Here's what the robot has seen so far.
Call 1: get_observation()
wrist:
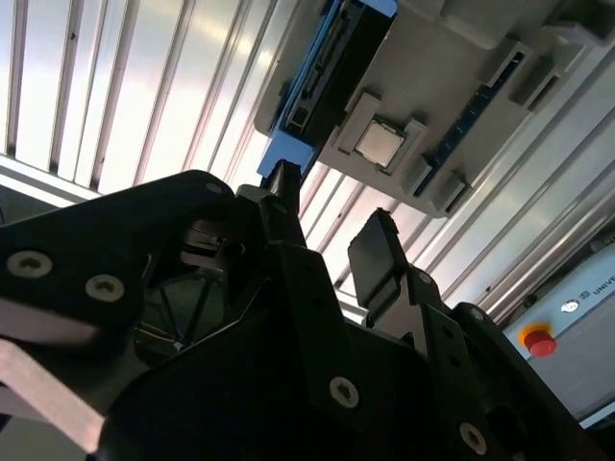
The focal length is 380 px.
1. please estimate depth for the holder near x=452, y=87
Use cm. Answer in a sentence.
In this image, the depth of the holder near x=452, y=87 is roughly 31.5 centimeters.
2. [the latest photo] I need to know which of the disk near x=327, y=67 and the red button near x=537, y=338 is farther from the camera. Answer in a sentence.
From the camera's viewpoint, the farther of the disk near x=327, y=67 and the red button near x=537, y=338 is the red button.
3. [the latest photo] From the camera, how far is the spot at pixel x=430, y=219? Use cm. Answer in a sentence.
The estimated depth of the spot at pixel x=430, y=219 from the camera is 39.3 centimeters.
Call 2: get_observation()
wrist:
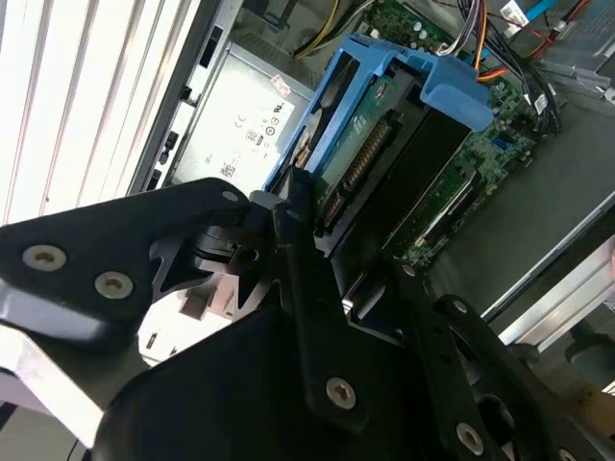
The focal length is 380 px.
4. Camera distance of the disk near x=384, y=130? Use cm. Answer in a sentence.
The estimated depth of the disk near x=384, y=130 from the camera is 11.4 centimeters.
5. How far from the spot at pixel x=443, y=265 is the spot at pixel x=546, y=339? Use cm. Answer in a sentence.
The spot at pixel x=546, y=339 and the spot at pixel x=443, y=265 sit about 28.9 centimeters from each other.
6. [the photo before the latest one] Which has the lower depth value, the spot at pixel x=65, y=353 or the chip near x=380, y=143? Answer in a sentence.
Of the spot at pixel x=65, y=353 and the chip near x=380, y=143, nearest the camera position is the spot at pixel x=65, y=353.
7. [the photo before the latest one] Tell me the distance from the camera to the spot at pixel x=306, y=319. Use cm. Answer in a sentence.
Along the camera's viewing axis, the spot at pixel x=306, y=319 is 7.5 centimeters out.
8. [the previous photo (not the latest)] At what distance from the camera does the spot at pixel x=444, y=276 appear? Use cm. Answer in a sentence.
The z-distance from the camera to the spot at pixel x=444, y=276 is 43.0 centimeters.
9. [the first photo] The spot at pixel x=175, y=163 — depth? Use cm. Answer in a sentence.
From where the picture was taken, the spot at pixel x=175, y=163 is about 37.0 centimeters away.
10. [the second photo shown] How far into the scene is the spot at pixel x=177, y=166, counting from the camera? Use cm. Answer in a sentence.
The camera sees the spot at pixel x=177, y=166 at a depth of 29.8 centimeters.
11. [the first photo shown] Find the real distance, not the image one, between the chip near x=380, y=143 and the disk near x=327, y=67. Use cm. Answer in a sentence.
As the crow flies, the chip near x=380, y=143 to the disk near x=327, y=67 is 16.9 centimeters.
